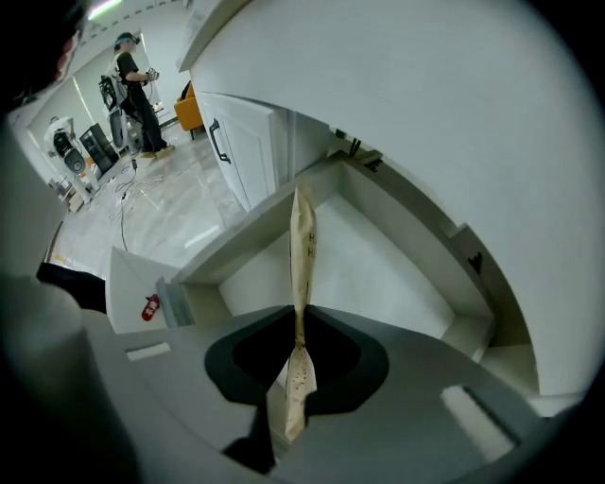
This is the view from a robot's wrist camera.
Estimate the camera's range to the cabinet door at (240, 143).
Its depth is about 21.2 centimetres.
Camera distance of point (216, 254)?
The depth is 13.7 centimetres.
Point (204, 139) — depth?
Roughly 137.9 centimetres.
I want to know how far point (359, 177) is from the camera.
I'd estimate 16.2 centimetres.
